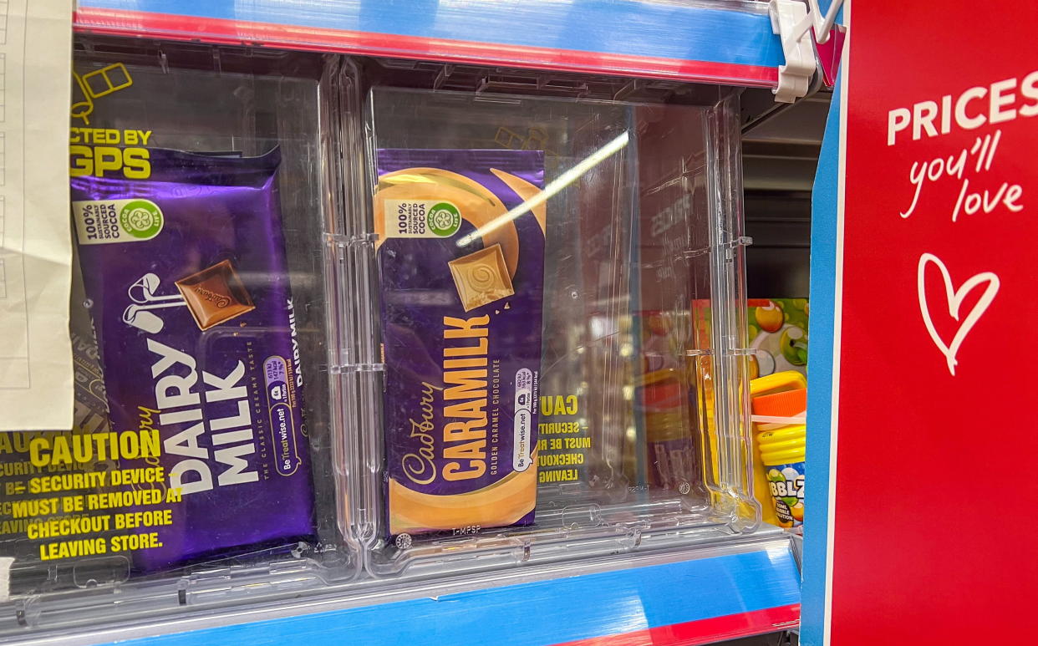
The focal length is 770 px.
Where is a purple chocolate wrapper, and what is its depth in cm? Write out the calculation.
Pixel: (202, 345)
Endpoints: (162, 152), (243, 551)
Span in the image = sqrt((243 - 162)^2 + (551 - 152)^2) = 407 px
Actual span: about 19.6 cm
Distance from the camera = focal length * actual span / span in the image = 770 * 19.6 / 407 = 37.1 cm
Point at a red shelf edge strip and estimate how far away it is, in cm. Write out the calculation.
Pixel: (412, 49)
Endpoints: (75, 17), (775, 80)
Span in the image = sqrt((775 - 75)^2 + (80 - 17)^2) = 703 px
Actual span: about 31.8 cm
Distance from the camera = focal length * actual span / span in the image = 770 * 31.8 / 703 = 34.8 cm
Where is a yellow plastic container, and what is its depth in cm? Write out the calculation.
Pixel: (779, 445)
Endpoints: (779, 373), (781, 525)
Span in the image = sqrt((781 - 779)^2 + (525 - 373)^2) = 152 px
Actual span: about 9.2 cm
Distance from the camera = focal length * actual span / span in the image = 770 * 9.2 / 152 = 46.6 cm
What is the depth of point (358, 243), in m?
0.394
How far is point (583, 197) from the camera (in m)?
0.483
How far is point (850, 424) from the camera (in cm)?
29.3
